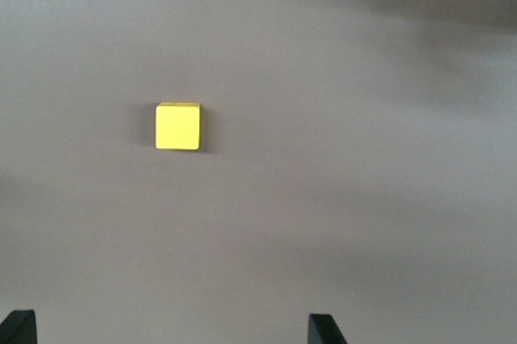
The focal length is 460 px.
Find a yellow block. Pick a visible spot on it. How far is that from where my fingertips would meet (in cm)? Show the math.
Where the fingertips would meet: pixel (176, 325), depth ≈ 16.4 cm
Yellow block: pixel (178, 120), depth ≈ 52.8 cm
Forward = object depth − fingertip depth = 52.8 − 16.4 = 36.4 cm
Right of the fingertips ≈ -2.2 cm
Down from the fingertips ≈ -10.2 cm
Straight-line distance = √(forward² + right² + down²) = √(36.4² + (-2.2)² + (-10.2)²) = 37.9 cm
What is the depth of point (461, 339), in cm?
63.3
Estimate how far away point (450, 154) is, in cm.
57.9
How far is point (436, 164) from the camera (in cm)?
58.2
